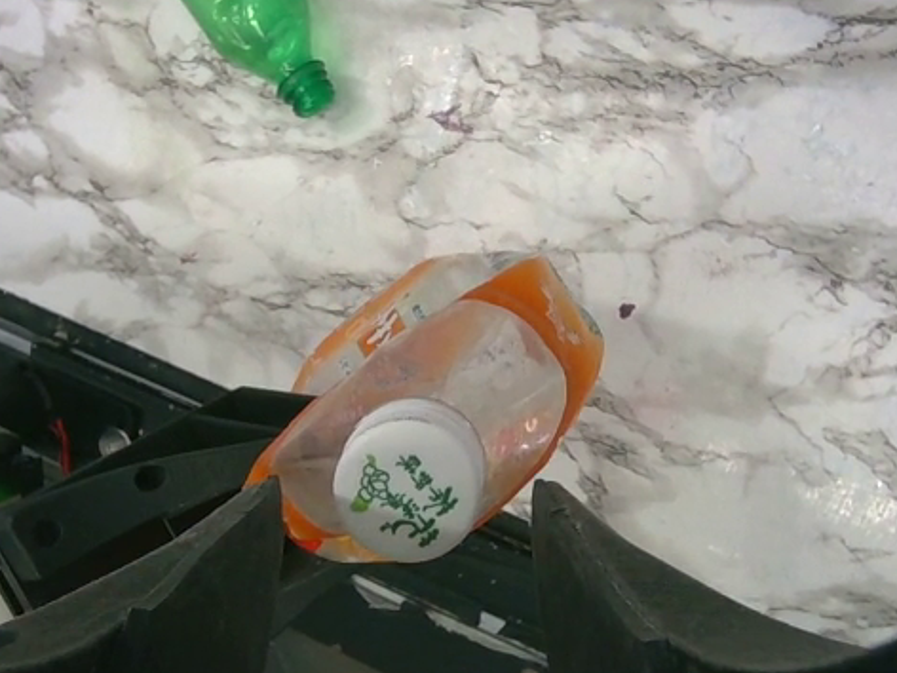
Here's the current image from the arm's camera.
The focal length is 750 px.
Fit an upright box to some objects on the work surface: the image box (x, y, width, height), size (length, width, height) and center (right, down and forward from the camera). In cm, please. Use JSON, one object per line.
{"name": "green bottle cap", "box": [277, 61, 57, 57], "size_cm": [2.8, 2.1, 3.9], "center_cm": [-7.5, -14.0, 44.3]}

